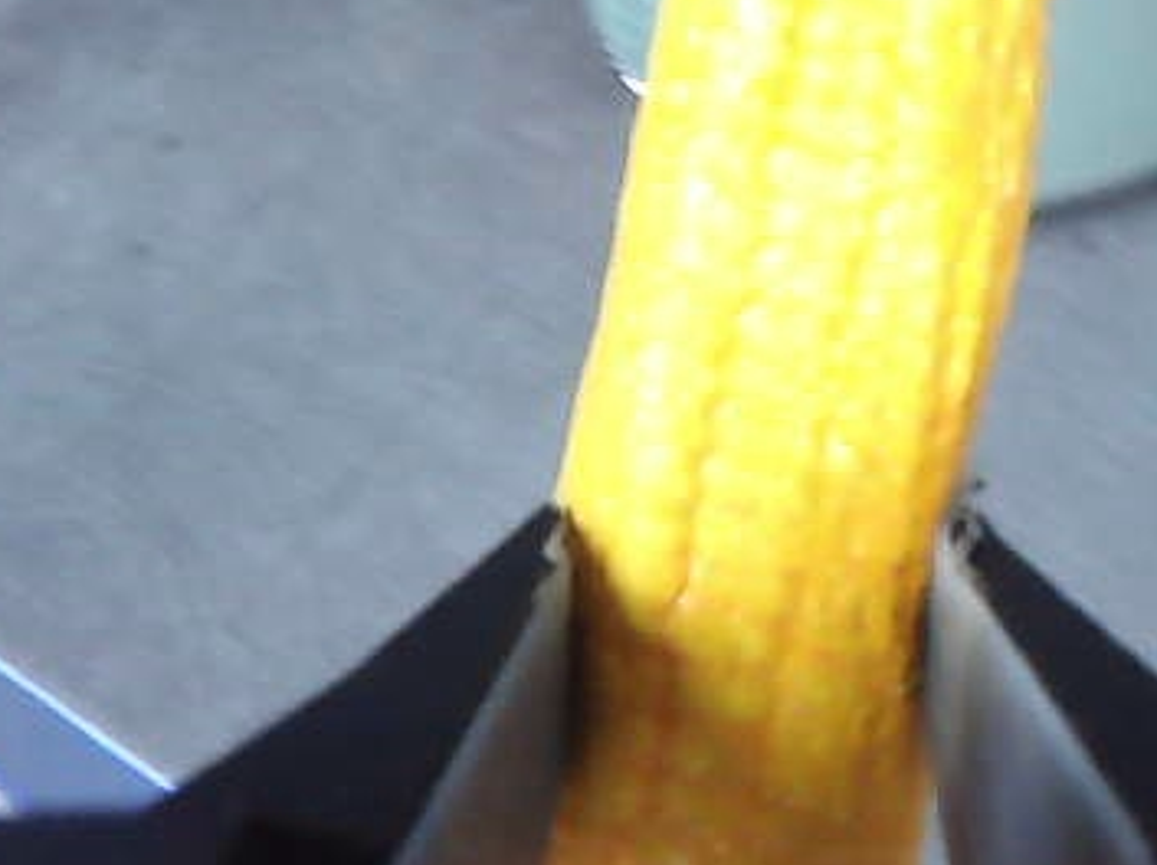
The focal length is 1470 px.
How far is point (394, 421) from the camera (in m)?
0.430
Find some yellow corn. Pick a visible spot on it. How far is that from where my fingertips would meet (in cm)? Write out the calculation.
Where the fingertips would meet: at (778, 611), depth ≈ 12.3 cm
Yellow corn: at (824, 211), depth ≈ 11.5 cm
Forward = object depth - fingertip depth = 11.5 - 12.3 = -0.8 cm
Right of the fingertips ≈ 0.3 cm
Down from the fingertips ≈ -3.3 cm
Distance = √(forward² + right² + down²) = √((-0.8)² + 0.3² + (-3.3)²) = 3.4 cm
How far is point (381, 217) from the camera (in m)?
0.467
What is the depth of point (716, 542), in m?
0.117
